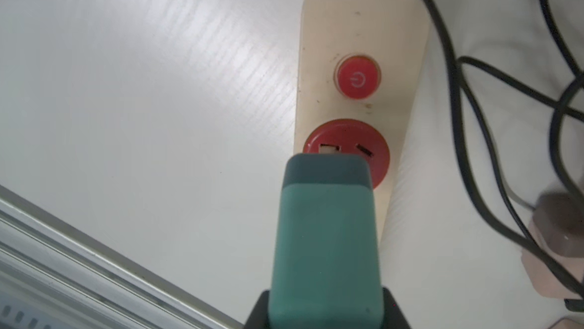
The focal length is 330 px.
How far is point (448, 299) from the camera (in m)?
0.220
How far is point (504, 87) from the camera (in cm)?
15.2
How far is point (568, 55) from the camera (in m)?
0.141
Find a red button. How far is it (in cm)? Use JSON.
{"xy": [358, 77], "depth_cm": 12.3}
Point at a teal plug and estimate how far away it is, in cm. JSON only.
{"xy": [323, 239], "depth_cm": 7.8}
